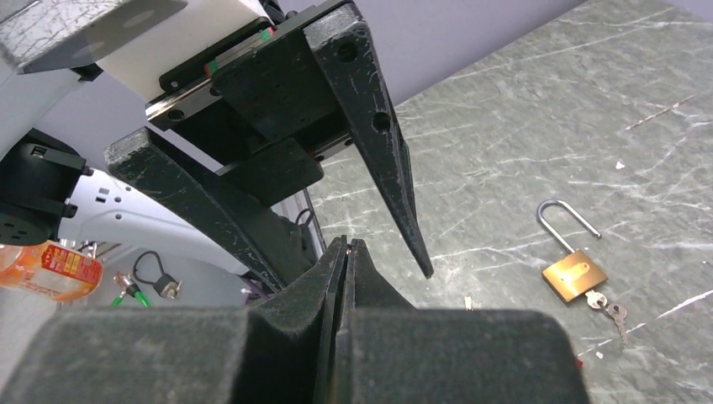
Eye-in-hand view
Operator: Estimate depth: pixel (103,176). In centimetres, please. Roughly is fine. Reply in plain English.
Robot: Measured from the camera, pixel (103,176) is 36 cm away.
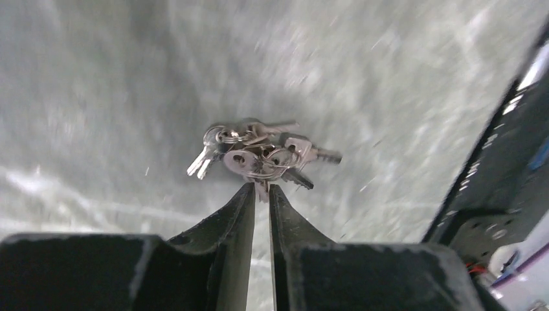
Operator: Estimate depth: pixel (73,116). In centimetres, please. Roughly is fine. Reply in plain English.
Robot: Measured from the camera, pixel (73,116) is 12 cm away.
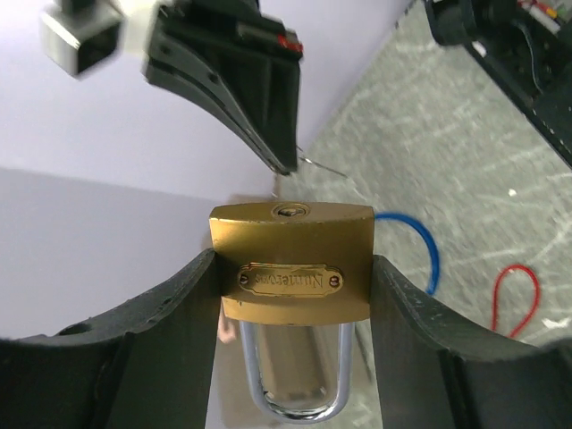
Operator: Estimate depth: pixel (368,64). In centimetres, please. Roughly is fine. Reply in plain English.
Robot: Measured from the camera, pixel (368,64) is 80 cm away.
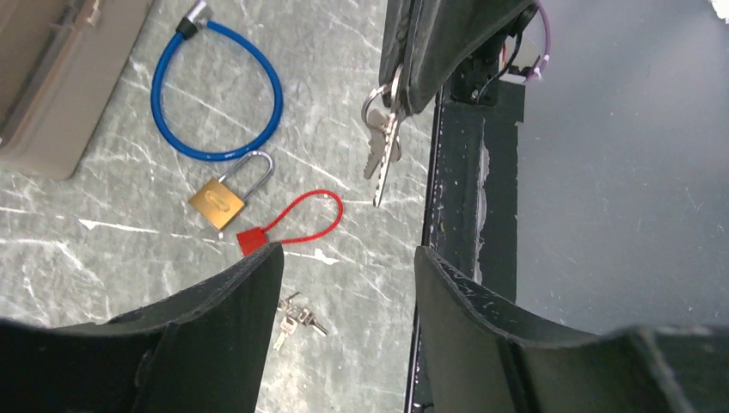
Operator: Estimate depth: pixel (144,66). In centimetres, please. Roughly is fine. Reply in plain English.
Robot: Measured from the camera, pixel (144,66) is 53 cm away.
